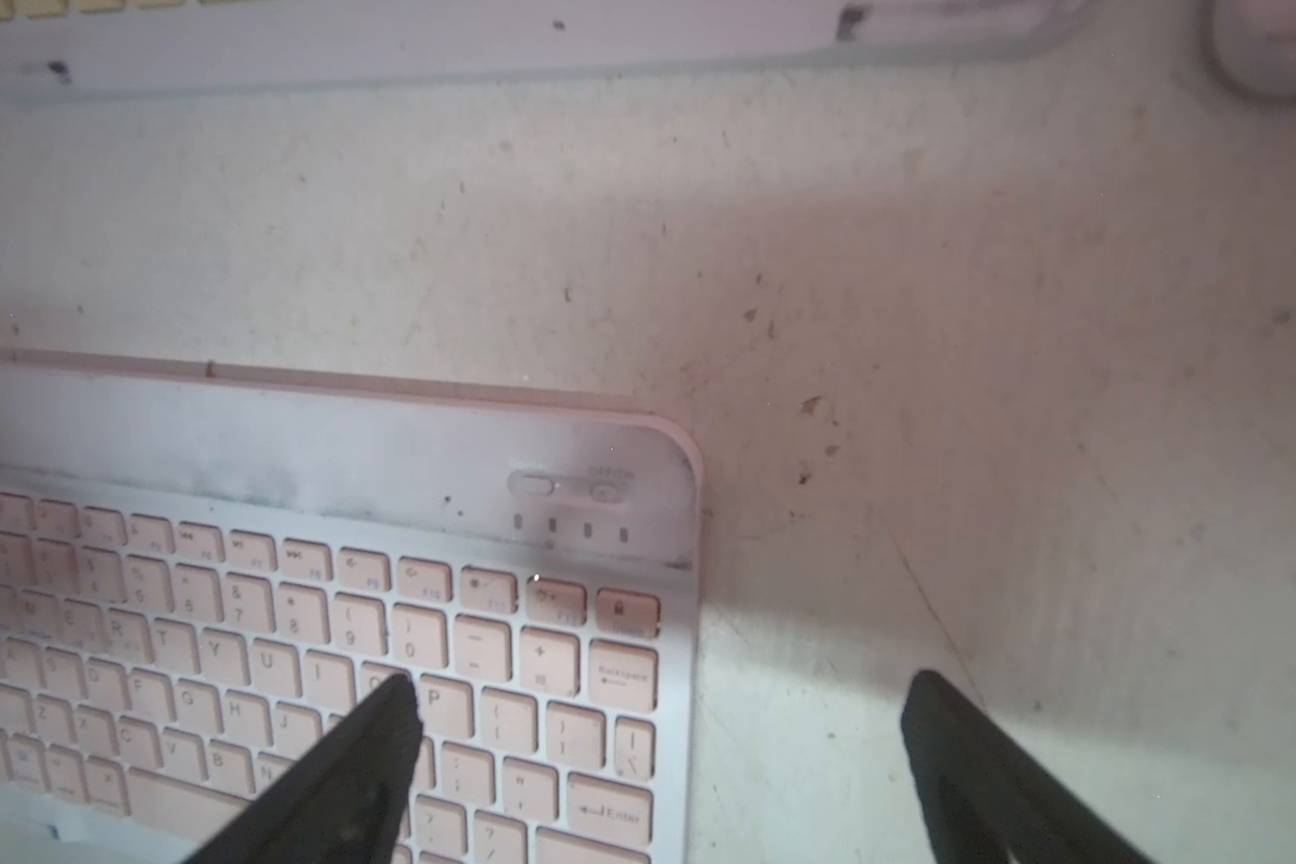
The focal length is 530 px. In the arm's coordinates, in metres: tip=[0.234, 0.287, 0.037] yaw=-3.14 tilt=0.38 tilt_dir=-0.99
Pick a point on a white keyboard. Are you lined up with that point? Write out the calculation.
White keyboard: at (204, 551)
Spot straight below the gripper: (687, 626)
Gap right in the picture ≈ -0.133 m
Gap up in the picture ≈ 0.004 m
Picture right, in the arm's axes = (cos(yaw), sin(yaw)) = (cos(-3.14), sin(-3.14)) = (-1.000, -0.002)
Picture up, in the arm's axes = (-sin(yaw), cos(yaw)) = (0.002, -1.000)
Move = gap right × picture right + gap up × picture up = -0.133 × (-1.000, -0.002) + 0.004 × (0.002, -1.000) = (0.133, -0.004) m
Goal = tip + move = (0.234, 0.287) + (0.133, -0.004) = (0.367, 0.283) m
Distance to move = √(0.133² + (-0.004)²) = 0.133 m
Lined up (within 0.02 m)? 0.133 ≥ 0.02, so no
